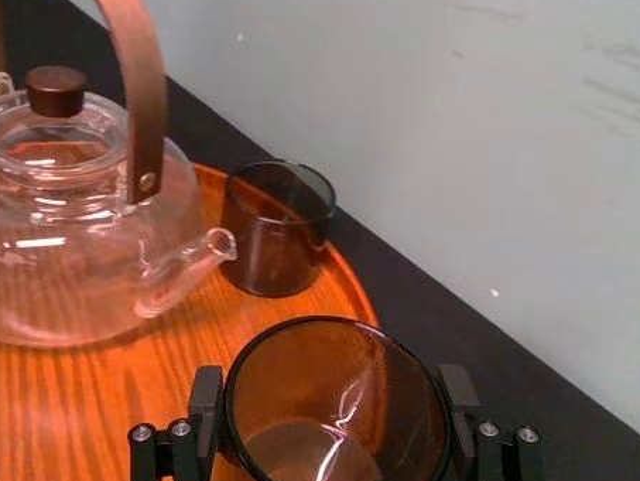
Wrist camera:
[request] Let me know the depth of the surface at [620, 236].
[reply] About 0.293m.
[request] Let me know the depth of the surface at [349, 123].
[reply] About 0.411m.
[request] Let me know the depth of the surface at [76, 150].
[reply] About 0.260m.
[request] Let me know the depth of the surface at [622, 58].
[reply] About 0.266m.
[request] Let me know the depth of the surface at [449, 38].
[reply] About 0.330m.
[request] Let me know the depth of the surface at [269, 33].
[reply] About 0.446m.
